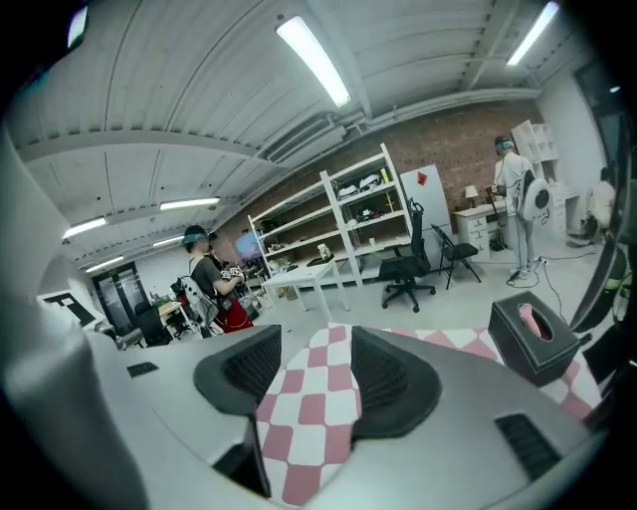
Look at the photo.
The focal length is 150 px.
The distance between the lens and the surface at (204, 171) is 2.2 metres.
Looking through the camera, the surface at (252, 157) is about 2.2 metres away.
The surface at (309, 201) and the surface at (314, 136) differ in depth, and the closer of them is the surface at (314, 136).
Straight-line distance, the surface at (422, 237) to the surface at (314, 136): 2.4 metres.
